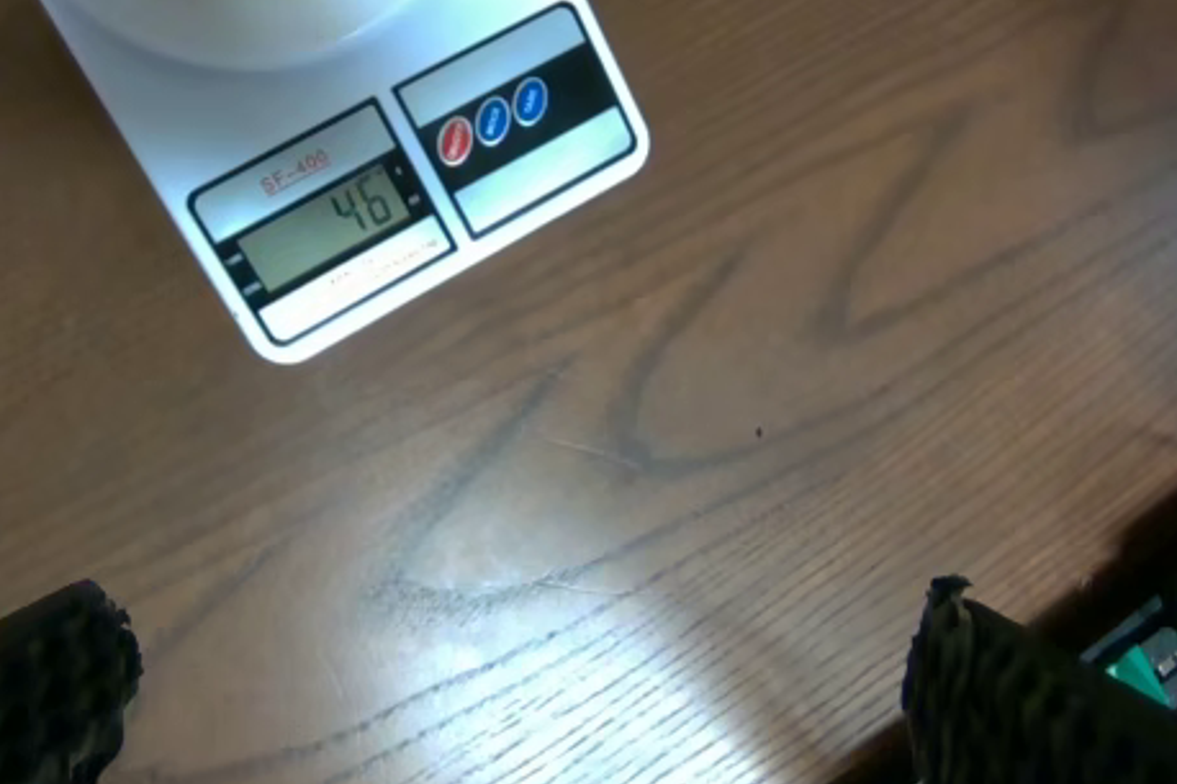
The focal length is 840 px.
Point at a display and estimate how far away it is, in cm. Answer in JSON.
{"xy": [358, 209], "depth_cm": 27.1}
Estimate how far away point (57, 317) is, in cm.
27.0
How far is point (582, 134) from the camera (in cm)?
28.4
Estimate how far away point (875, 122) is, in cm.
32.5
